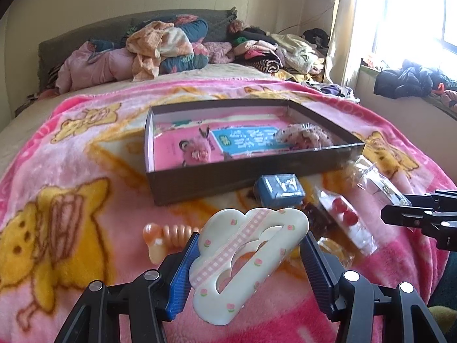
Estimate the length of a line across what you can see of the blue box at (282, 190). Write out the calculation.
Physical span ≈ 5.0 cm
Opposite edges: (254, 193), (303, 189)
Span in the image = √((303 − 254)² + (193 − 189)²) = 49 px
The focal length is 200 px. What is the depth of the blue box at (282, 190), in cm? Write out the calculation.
Distance from the camera = focal length × physical span / span in the image = 200 × 5.0 / 49 = 20.4 cm
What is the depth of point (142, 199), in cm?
19.0
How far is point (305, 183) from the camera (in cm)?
24.1
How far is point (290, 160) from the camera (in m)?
0.218
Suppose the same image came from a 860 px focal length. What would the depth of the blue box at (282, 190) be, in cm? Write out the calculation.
Distance from the camera = focal length × physical span / span in the image = 860 × 5.0 / 49 = 87.8 cm
